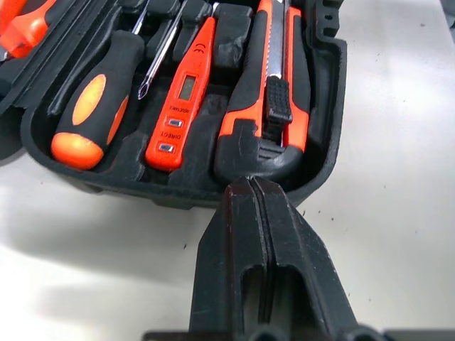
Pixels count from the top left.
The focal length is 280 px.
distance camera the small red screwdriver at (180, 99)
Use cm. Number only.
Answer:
13.3
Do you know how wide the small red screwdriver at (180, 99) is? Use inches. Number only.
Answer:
0.6
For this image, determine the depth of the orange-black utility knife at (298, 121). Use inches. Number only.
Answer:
4.8
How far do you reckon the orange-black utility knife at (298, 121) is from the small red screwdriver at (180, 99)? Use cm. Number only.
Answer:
5.6
